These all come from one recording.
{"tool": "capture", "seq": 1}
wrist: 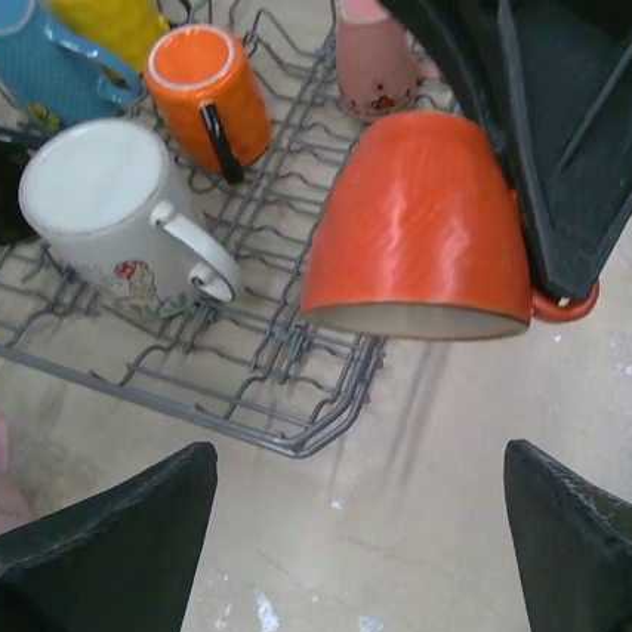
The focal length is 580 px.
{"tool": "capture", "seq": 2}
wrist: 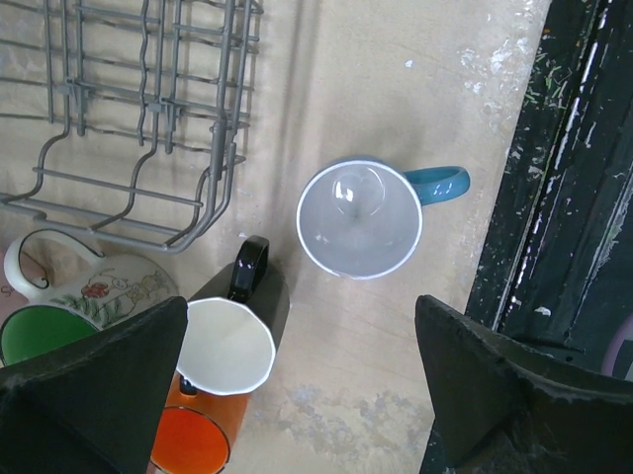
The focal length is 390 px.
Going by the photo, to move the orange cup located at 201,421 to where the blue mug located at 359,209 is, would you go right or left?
Right

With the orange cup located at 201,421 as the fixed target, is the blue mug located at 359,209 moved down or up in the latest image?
Down

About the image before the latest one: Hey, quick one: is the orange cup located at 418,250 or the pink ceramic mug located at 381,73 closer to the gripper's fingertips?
The orange cup

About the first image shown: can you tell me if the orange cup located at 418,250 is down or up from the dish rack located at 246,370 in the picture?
Up

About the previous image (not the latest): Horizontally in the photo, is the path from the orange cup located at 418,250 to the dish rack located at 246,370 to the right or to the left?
Left

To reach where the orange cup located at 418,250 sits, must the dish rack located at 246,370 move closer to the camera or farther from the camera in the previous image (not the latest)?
Closer

